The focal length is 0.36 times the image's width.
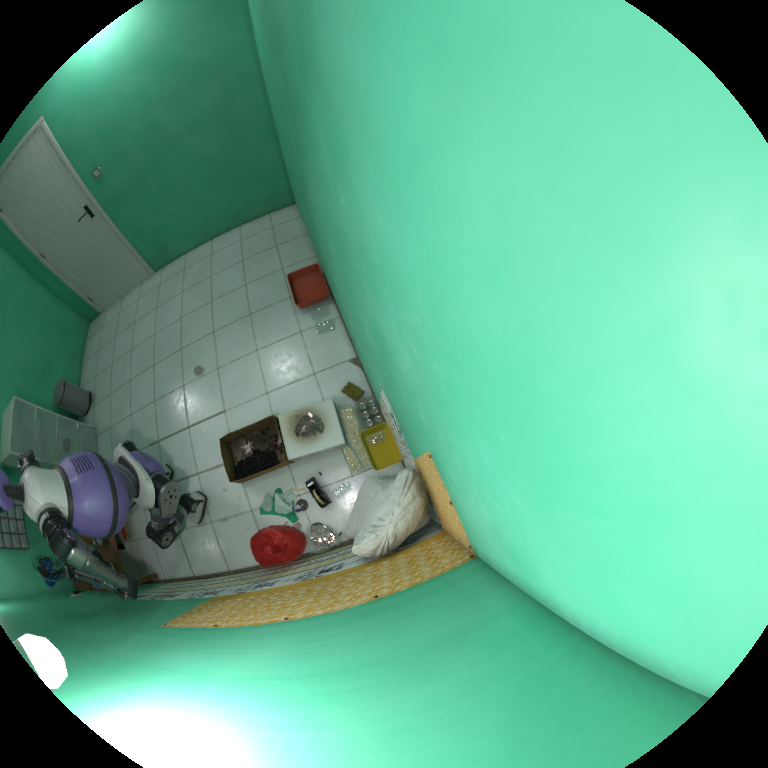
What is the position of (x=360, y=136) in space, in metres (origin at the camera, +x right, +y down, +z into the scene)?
(-0.029, -0.308, 0.240)

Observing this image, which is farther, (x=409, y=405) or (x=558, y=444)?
(x=409, y=405)

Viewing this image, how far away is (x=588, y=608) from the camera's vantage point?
5.45 inches

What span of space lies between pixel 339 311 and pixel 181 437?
51.18 inches

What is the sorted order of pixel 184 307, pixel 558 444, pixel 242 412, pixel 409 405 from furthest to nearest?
pixel 184 307 → pixel 242 412 → pixel 409 405 → pixel 558 444

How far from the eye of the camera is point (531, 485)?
21.0cm

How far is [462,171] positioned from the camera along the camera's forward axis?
0.136m

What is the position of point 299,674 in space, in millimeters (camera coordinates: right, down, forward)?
(-128, 439, 228)

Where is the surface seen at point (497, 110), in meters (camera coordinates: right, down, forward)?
(0.058, -0.141, 0.081)

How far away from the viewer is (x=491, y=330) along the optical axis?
0.196 m

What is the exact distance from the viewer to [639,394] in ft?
0.279

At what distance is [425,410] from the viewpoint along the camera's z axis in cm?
50.2

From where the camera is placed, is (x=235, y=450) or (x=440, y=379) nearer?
(x=440, y=379)

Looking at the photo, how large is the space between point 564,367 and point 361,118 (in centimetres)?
33.7

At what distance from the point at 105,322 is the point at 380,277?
3183 millimetres

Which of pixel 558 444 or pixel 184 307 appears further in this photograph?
pixel 184 307

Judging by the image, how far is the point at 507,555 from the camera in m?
0.320

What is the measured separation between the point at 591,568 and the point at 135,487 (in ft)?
4.918

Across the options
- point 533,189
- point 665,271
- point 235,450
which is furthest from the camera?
point 235,450

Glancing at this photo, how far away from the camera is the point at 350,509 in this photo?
1.261 m

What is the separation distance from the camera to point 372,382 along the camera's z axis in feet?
4.338

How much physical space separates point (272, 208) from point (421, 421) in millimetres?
2475

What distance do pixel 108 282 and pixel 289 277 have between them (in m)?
2.110
